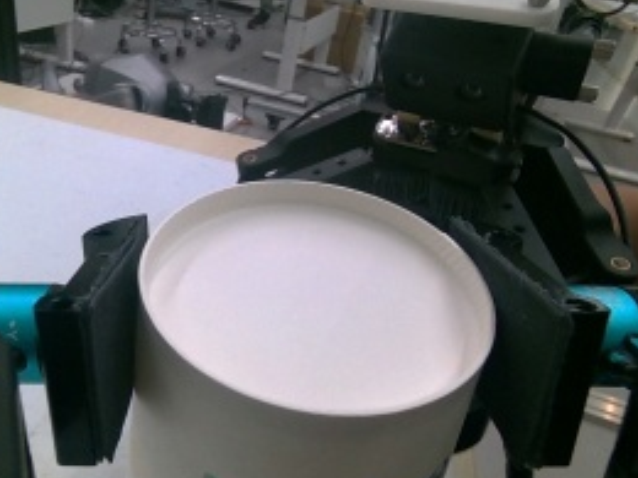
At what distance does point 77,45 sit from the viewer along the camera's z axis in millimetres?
2956

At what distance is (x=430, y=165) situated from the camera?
0.190 meters

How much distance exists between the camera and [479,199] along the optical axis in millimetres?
182

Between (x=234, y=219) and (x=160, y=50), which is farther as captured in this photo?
(x=160, y=50)

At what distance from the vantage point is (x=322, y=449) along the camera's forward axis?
0.238 ft

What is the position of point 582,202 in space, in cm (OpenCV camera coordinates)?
(7.7, -1.1, 17.0)

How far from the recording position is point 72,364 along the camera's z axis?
0.232ft

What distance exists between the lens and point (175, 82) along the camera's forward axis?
1944 mm

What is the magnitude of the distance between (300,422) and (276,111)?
2.401 metres

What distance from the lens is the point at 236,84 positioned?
103.39 inches

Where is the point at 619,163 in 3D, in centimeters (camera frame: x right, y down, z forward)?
(150.5, -38.4, 291.9)

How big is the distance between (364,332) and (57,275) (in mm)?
286

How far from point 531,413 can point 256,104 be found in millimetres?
2430

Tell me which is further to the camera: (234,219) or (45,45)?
(45,45)

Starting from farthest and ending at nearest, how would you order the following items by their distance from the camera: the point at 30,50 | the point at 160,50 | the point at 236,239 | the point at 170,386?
the point at 160,50 → the point at 30,50 → the point at 236,239 → the point at 170,386

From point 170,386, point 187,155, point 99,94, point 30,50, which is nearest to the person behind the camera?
point 170,386

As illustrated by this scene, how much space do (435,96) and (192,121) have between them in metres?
1.828

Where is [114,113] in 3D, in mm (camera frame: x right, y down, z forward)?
(-236, -144, 589)

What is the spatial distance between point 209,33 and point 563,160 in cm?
357.4

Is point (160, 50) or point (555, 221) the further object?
point (160, 50)

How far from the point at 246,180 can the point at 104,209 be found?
24.1 centimetres

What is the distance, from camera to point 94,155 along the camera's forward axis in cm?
46.4

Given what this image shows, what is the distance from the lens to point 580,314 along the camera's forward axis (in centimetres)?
7.7
